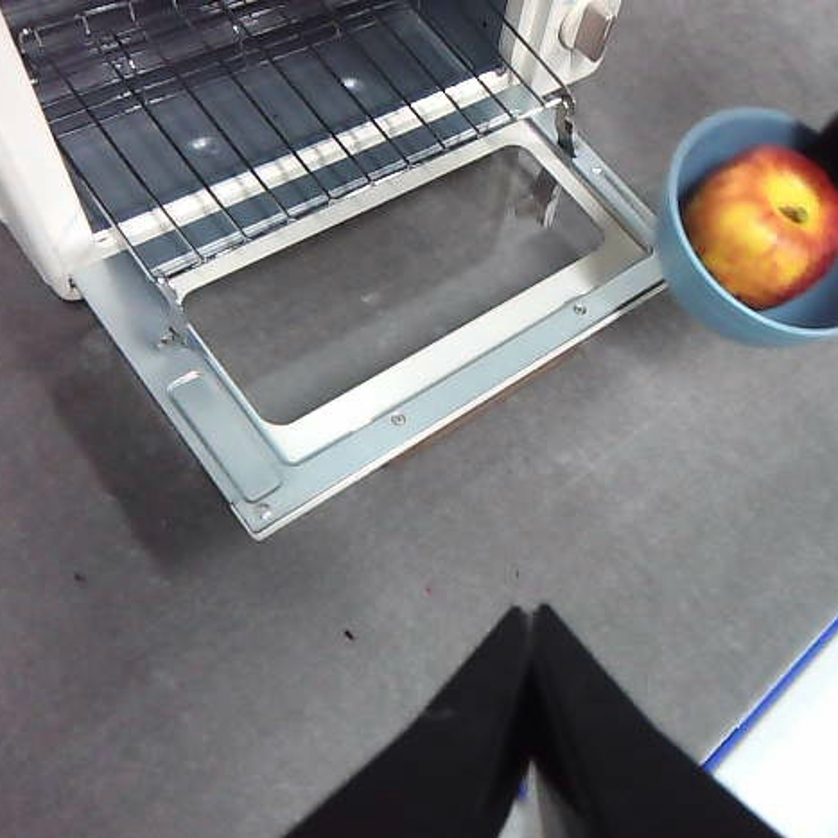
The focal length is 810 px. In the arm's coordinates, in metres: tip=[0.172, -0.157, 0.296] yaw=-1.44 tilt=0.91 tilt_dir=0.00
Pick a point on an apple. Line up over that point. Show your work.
Apple: at (763, 219)
Where the gripper would land: (433, 823)
Gap right in the picture ≈ 0.142 m
Gap up in the picture ≈ 0.266 m
Picture right, in the arm's axes = (cos(yaw), sin(yaw)) = (cos(-1.44), sin(-1.44)) = (0.130, -0.991)
Picture up, in the arm's axes = (-sin(yaw), cos(yaw)) = (0.991, 0.130)
Move = gap right * picture right + gap up * picture up = 0.142 * (0.130, -0.991) + 0.266 * (0.991, 0.130) = (0.282, -0.106) m
Target = tip + move = (0.172, -0.157) + (0.282, -0.106) = (0.454, -0.263) m
Length of the move = sqrt(0.282^2 + (-0.106)^2) = 0.301 m
Already lined up (within 0.02 m)? 0.301 >= 0.02, so no
